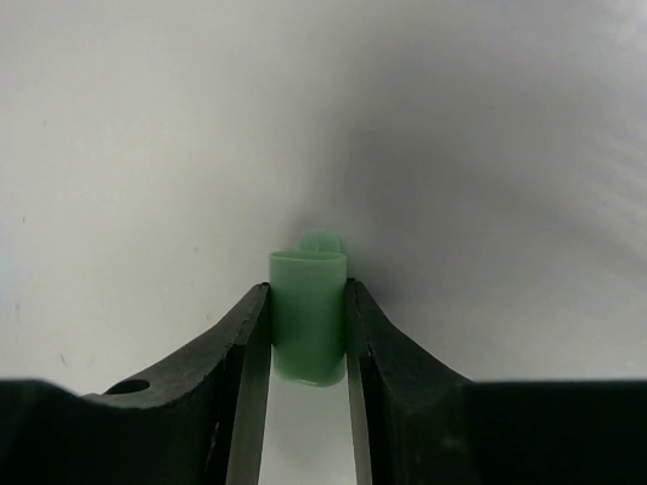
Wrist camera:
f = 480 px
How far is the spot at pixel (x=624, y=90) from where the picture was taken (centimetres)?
around 10.7 cm

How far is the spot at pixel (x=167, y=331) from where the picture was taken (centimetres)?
around 19.5 cm

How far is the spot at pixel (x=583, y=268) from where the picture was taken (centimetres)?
around 12.1 cm

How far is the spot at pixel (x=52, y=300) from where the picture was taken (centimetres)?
around 22.3 cm

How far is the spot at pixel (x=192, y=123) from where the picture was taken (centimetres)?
around 16.1 cm

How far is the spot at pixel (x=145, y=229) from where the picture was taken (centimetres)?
around 18.5 cm

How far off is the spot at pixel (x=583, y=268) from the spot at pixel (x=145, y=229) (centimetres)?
around 14.9 cm

